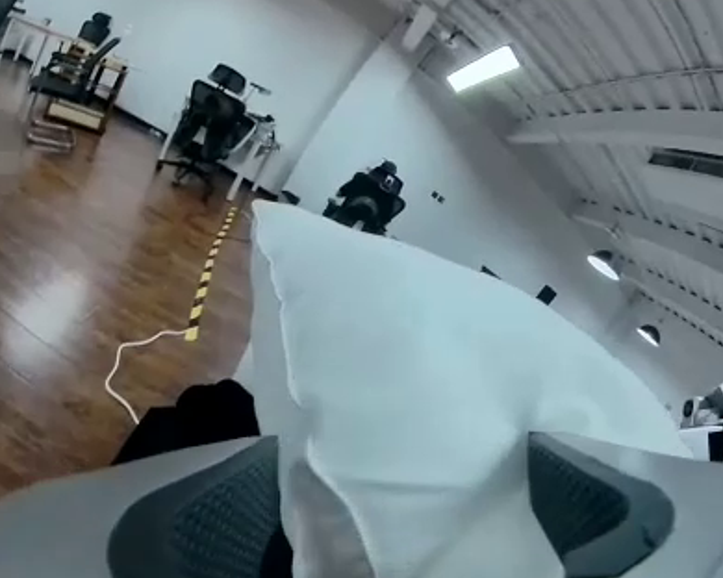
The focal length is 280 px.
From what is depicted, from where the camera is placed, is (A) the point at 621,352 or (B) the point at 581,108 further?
(A) the point at 621,352

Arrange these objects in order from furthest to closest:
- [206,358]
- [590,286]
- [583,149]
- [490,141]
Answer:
[590,286], [490,141], [583,149], [206,358]

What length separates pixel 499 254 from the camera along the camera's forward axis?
4310 mm

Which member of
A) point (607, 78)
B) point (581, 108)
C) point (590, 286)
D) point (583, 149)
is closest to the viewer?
point (607, 78)

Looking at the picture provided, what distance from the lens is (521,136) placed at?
306.9 centimetres

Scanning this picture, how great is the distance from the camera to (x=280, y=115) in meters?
3.41

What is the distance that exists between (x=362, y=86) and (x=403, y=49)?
71.1 centimetres

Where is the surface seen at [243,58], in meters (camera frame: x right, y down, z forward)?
(-1.632, -2.956, 3.009)

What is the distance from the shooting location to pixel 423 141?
139.39 inches

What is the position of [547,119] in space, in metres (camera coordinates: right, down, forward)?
(2.192, -2.132, 2.655)

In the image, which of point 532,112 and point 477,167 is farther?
point 477,167

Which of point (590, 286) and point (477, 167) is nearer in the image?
point (477, 167)

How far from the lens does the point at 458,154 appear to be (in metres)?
3.62

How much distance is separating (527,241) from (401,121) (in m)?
2.84

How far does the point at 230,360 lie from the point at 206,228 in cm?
136.3

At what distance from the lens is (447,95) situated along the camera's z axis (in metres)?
3.23

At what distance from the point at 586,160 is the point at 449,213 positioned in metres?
2.10

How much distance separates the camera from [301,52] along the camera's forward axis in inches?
119.89

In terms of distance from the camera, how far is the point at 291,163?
3707 mm

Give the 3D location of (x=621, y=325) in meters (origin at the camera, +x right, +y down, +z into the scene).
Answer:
(4.983, 0.695, 3.984)

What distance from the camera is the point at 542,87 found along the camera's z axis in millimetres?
2266

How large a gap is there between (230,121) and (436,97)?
8.415 ft

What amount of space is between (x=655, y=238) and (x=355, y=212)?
378.6 centimetres
